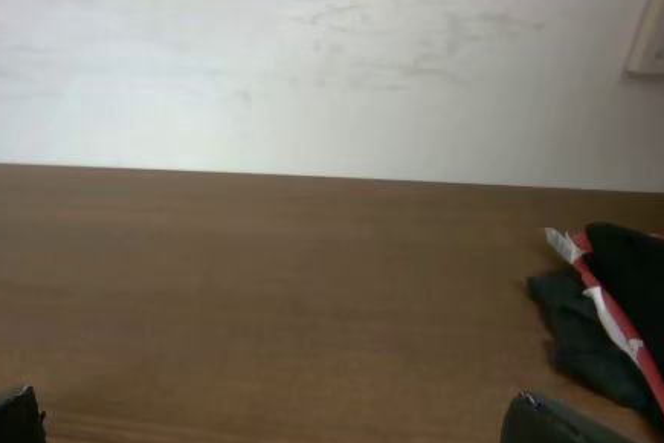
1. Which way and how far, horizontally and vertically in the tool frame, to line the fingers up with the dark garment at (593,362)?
right 0.218 metres; down 0.149 metres
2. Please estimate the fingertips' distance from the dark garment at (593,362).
0.330 metres
